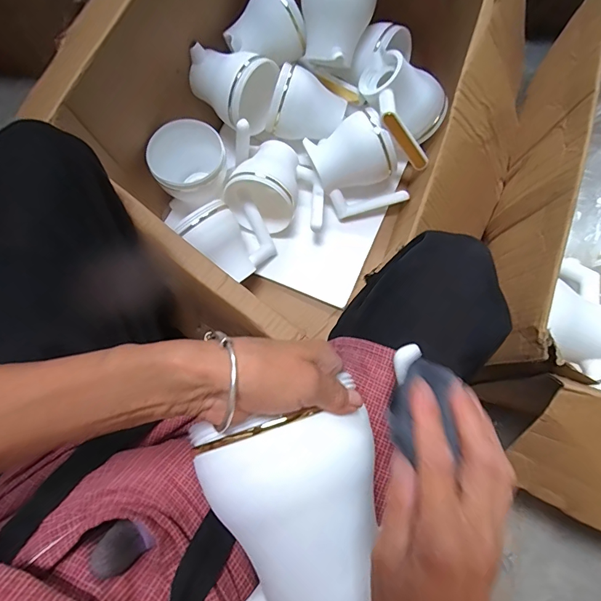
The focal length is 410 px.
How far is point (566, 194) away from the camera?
0.478m

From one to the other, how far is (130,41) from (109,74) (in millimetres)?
66

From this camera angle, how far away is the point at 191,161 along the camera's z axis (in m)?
0.793

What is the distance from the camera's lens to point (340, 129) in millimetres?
780

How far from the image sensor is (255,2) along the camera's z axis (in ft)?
2.600

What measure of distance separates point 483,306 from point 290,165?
550 mm

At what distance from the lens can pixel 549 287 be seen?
17.47 inches

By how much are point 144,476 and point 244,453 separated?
11.3 cm

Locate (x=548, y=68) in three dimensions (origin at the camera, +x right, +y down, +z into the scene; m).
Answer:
(0.401, -0.374, 0.664)

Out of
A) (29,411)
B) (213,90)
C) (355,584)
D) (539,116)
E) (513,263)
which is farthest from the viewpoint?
(213,90)

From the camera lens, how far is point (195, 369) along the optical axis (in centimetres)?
22.6

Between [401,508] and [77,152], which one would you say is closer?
[401,508]

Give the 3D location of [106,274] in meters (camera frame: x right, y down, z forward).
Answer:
(-0.235, -0.032, 0.499)

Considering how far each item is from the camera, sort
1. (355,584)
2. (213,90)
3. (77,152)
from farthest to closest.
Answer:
(213,90)
(77,152)
(355,584)

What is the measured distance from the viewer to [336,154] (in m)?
0.778

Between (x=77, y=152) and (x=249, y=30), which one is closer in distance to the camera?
(x=77, y=152)

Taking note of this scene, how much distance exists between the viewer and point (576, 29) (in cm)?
60.4

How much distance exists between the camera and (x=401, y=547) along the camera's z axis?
0.721 feet

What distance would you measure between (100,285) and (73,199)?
113 millimetres

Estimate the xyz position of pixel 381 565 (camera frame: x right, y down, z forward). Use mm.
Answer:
(44, 143, 221)

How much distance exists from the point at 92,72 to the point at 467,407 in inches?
24.93

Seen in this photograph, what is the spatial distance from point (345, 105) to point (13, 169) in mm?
623

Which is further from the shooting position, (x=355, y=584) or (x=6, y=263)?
(x=6, y=263)
